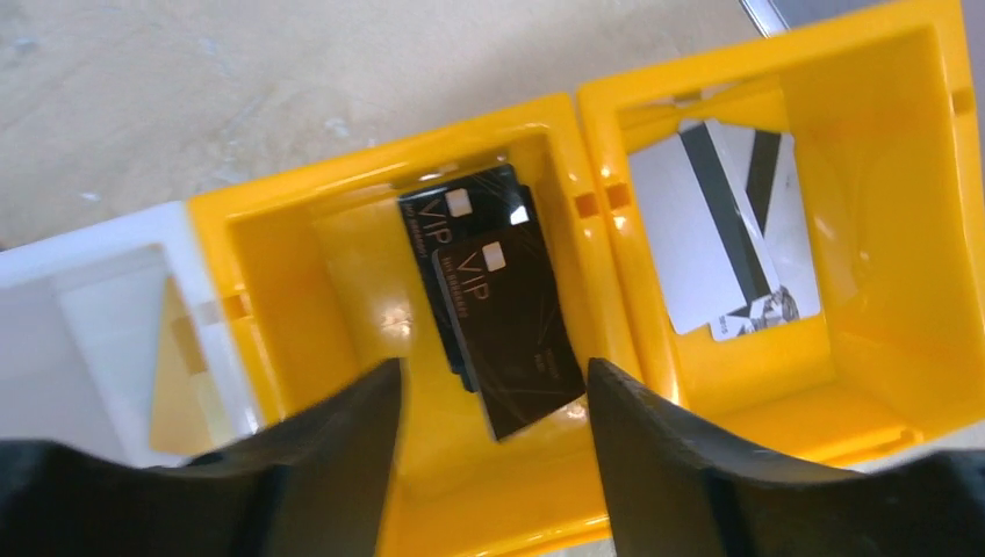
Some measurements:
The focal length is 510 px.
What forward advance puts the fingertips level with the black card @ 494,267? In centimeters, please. 7.3cm forward.
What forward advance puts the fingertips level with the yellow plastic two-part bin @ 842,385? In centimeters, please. 4.9cm forward.
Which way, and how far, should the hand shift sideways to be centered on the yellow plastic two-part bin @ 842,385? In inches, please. I'd say 6.6in right.
